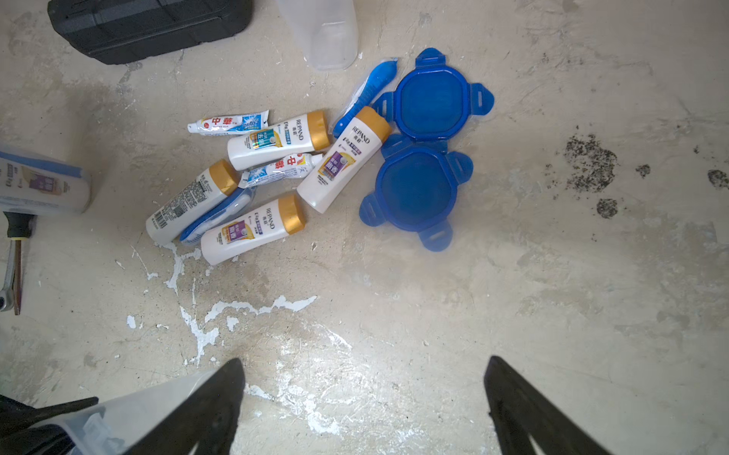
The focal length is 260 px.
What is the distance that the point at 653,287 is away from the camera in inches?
9.48

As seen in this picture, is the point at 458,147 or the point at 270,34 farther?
the point at 270,34

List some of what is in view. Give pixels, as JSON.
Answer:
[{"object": "screwdriver", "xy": [16, 251]}]

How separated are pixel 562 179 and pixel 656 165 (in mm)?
84

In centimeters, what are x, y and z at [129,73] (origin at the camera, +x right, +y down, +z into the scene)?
(-34.4, -21.1, 37.1)

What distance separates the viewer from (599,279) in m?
0.25

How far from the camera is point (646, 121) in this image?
258mm

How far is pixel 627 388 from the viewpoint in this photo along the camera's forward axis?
235 millimetres

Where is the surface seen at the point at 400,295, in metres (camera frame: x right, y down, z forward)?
(0.038, 0.067, 0.275)

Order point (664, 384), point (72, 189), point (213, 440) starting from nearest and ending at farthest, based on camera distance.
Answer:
point (213, 440), point (664, 384), point (72, 189)

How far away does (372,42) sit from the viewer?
0.32 metres

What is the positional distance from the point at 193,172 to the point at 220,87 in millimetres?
114

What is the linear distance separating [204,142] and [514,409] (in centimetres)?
39.6

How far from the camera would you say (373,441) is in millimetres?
263

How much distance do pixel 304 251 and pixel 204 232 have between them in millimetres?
125

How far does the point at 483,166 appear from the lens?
27.7 cm

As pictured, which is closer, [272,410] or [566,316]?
[566,316]

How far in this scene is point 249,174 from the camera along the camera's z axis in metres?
0.31
